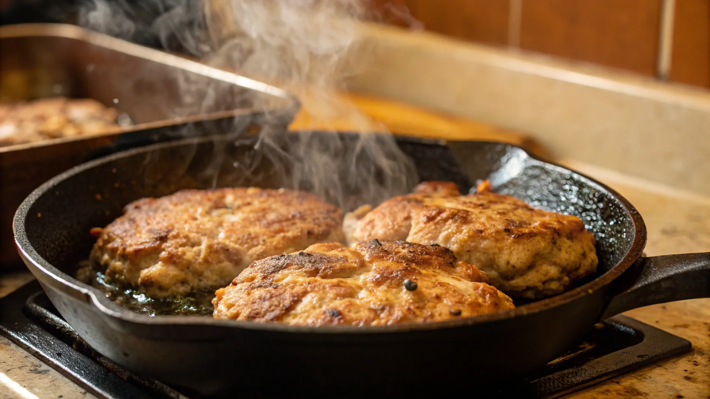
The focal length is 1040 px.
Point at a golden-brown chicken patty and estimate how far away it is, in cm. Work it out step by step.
Pixel: (359, 287)
Edge pixels: (217, 291), (506, 295)
Size in the image = √((506 − 217)² + (295 − 291)²) = 289 px
Real size ≈ 11.7 cm
Depth = focal length × real size ÷ size in the image = 1040 × 11.7 ÷ 289 = 42.1 cm
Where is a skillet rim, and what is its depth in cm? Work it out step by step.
Pixel: (208, 322)
Edge pixels: (21, 254), (626, 266)
Size in the image = √((626 − 21)² + (266 − 254)²) = 605 px
Real size ≈ 23.0 cm
Depth = focal length × real size ÷ size in the image = 1040 × 23.0 ÷ 605 = 39.5 cm
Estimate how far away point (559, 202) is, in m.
0.538
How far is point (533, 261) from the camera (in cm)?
46.8
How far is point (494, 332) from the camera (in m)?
0.379
